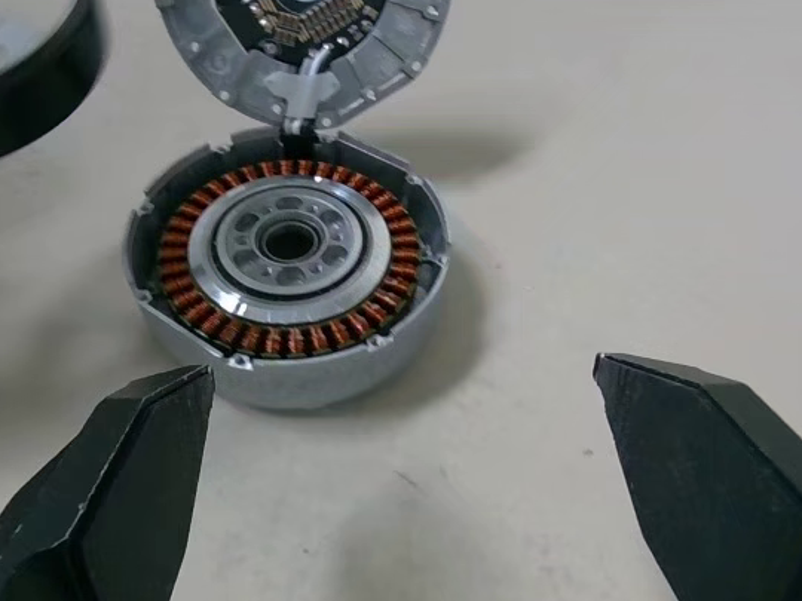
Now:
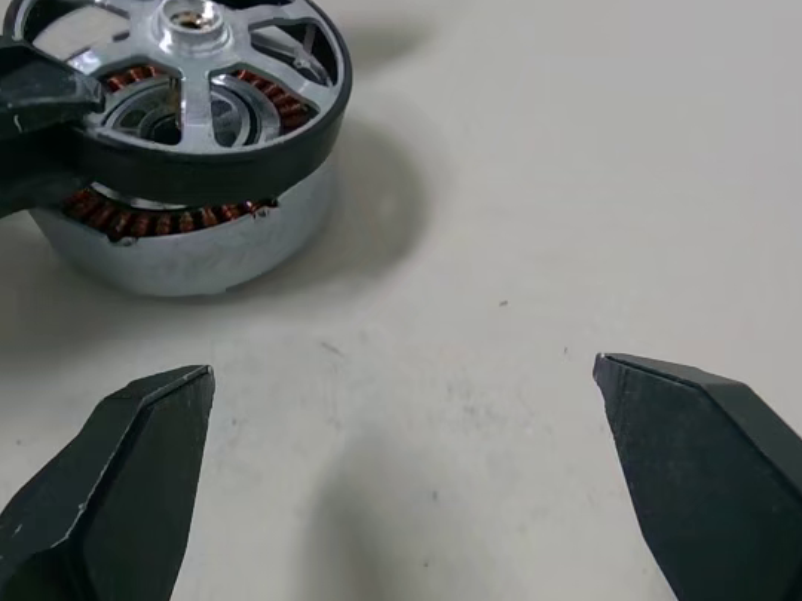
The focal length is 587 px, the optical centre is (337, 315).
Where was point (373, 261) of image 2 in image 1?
[455, 385]
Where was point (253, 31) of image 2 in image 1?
moved
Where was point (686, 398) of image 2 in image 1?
on the gripper
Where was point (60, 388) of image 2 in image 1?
hidden
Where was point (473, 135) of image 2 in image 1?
[563, 260]
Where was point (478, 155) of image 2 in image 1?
[568, 281]
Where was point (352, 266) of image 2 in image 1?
[433, 387]
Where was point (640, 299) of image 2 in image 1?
hidden
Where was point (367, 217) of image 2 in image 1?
[452, 336]
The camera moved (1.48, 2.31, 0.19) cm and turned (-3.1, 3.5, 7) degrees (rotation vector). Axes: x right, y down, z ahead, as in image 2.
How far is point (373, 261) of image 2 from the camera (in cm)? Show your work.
Same point in image 1: (455, 385)
Lens distortion: small
With the camera's turn undone = (455, 385) rotated by (3.1, -3.5, -7) degrees = (423, 340)
Parallax in y = 340 - 261 = 79 px
Pixels from centre = 340 - 315 = 25 px
Depth = (focal length * move down - pixels from centre * move ahead) / parallax = (587 * 2.31 - 25 * 0.19) / 79 = (1355.97 - 4.75) / 79 = 1351.22 / 79 = 17.1 cm
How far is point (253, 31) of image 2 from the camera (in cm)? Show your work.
Same point in image 1: it moved, so can't triangulate
Depth by eye ~ 15.3 cm
